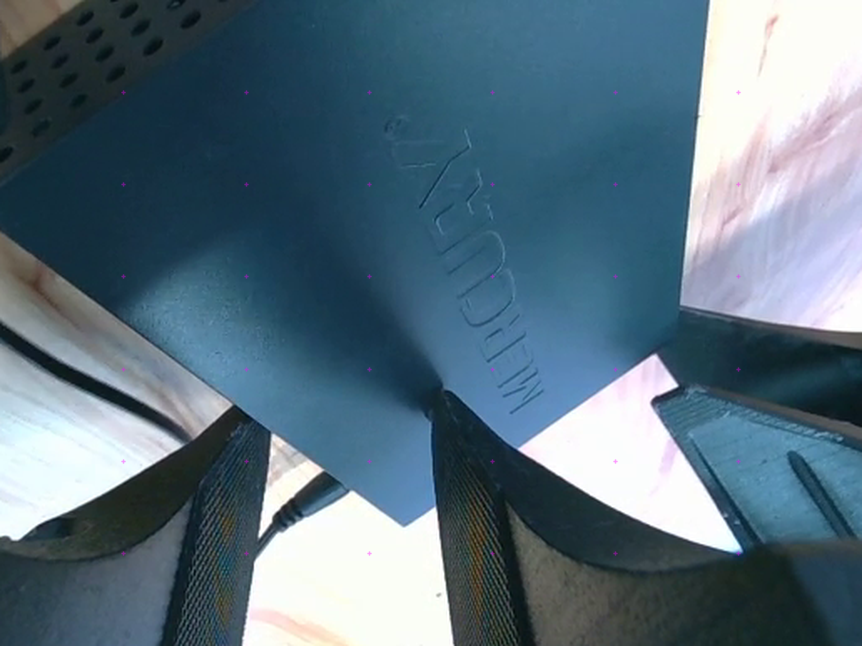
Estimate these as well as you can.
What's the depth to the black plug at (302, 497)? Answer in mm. The estimated depth of the black plug at (302, 497) from the camera is 174 mm.
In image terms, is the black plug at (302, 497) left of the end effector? Yes.
